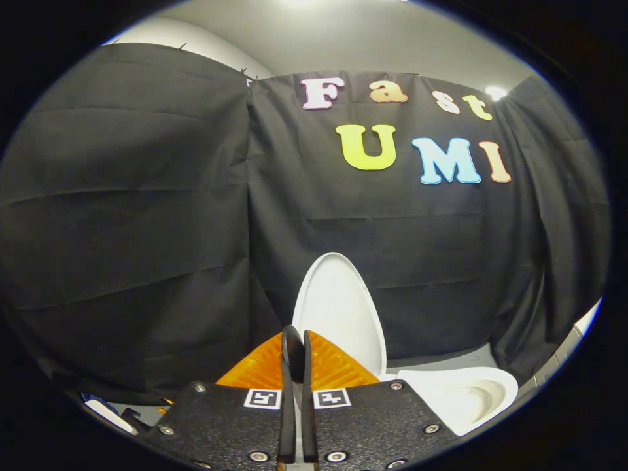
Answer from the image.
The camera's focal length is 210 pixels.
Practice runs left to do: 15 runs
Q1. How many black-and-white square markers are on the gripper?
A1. Two

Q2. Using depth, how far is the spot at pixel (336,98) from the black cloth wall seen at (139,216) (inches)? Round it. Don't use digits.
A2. fifty inches

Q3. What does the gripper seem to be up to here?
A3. Possibly handling a white toilet-like object

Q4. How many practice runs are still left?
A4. There are 15 practice runs left.

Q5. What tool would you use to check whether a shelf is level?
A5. A spirit level

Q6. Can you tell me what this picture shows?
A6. A fisheye view of a black gripper with orange parts in front of a white toilet-like object, with dark curtains and colourful letters behind.

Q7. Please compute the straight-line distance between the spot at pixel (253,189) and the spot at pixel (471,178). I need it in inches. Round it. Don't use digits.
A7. forty-seven inches

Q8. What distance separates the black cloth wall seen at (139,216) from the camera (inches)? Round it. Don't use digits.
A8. twenty-one inches

